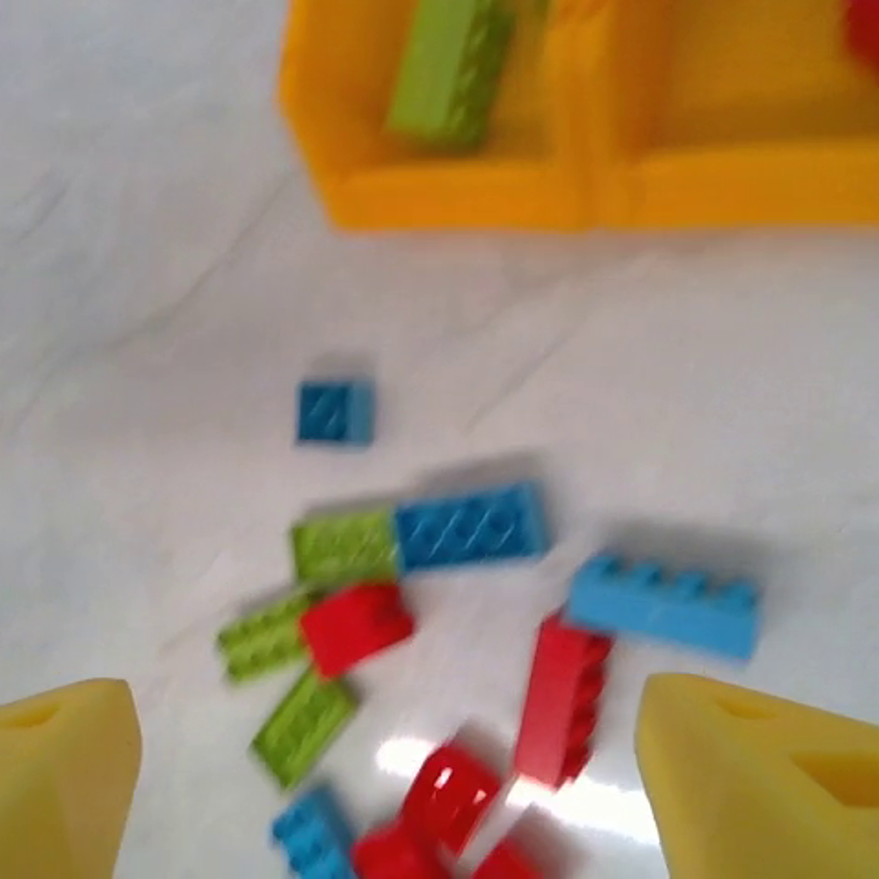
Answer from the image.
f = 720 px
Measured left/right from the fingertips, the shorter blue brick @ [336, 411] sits 2.1cm left.
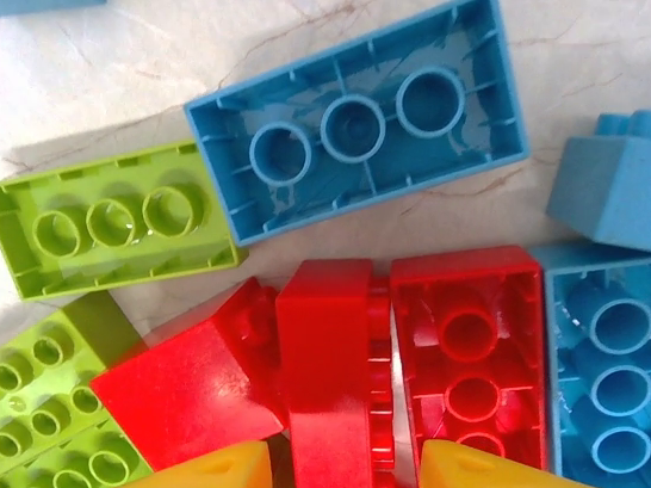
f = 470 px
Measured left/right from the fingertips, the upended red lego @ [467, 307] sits 2.7cm right.
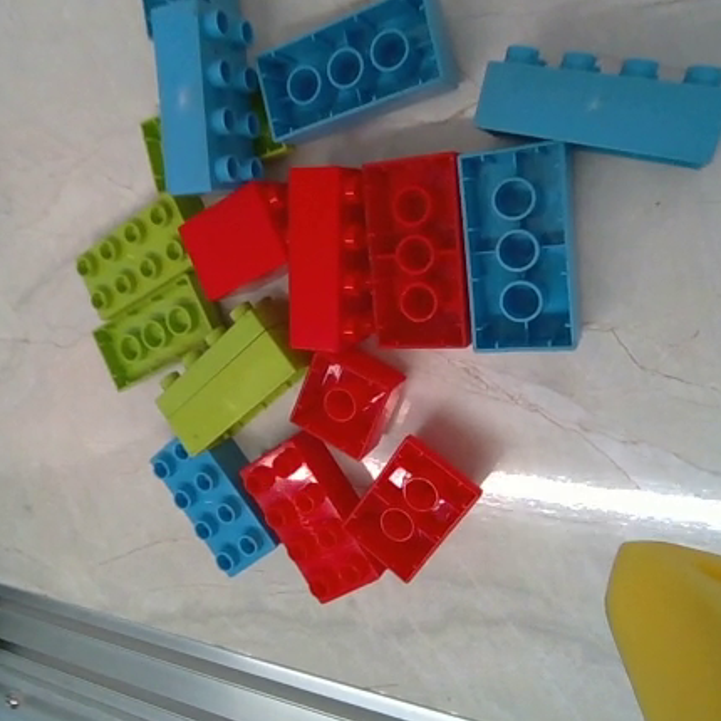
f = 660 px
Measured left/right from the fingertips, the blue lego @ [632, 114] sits 9.2cm right.
